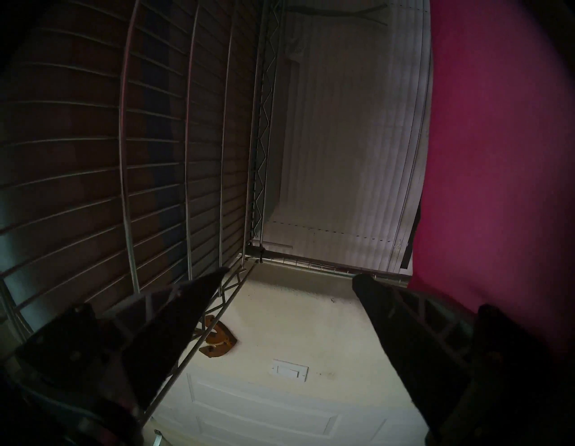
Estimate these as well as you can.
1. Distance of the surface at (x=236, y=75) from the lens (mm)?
It's roughly 275 mm from the lens.
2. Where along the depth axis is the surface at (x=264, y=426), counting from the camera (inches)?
It's roughly 32.1 in from the lens.
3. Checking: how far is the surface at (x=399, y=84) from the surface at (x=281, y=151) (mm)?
320 mm or so.
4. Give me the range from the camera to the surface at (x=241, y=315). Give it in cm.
I'd estimate 60.9 cm.
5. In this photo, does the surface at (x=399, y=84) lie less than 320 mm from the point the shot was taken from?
no
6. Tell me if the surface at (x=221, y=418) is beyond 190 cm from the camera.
no
